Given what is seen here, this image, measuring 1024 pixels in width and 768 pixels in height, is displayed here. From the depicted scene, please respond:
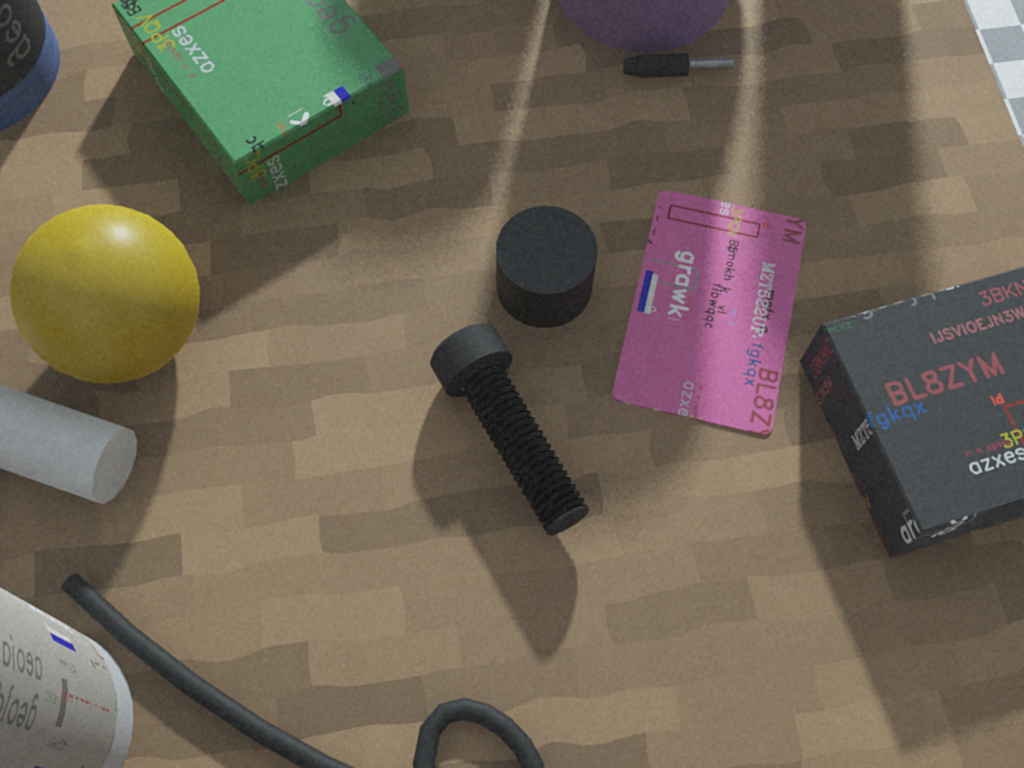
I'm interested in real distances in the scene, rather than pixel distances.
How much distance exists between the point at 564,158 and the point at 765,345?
10.2cm

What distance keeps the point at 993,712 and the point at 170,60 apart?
34.6cm

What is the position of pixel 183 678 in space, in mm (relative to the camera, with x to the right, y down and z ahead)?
(-97, 87, 325)

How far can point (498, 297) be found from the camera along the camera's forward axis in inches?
15.12

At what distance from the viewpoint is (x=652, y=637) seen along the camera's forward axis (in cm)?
33.7

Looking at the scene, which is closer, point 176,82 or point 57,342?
point 57,342

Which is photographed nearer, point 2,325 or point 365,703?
point 365,703

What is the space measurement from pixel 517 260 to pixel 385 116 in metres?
0.09

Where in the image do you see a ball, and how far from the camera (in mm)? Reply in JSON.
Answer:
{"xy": [104, 294], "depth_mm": 325}

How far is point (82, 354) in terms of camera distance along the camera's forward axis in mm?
331

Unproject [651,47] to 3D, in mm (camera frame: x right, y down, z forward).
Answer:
(54, -130, 426)

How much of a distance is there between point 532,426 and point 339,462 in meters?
0.07

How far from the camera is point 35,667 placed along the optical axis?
259mm

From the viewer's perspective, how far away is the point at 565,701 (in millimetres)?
330

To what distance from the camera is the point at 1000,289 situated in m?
0.35

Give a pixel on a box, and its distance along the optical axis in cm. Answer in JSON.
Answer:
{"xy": [267, 80], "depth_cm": 38.8}

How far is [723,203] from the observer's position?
1.312 ft

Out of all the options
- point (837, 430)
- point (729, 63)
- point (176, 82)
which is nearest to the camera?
point (837, 430)

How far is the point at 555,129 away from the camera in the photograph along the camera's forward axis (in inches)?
16.29
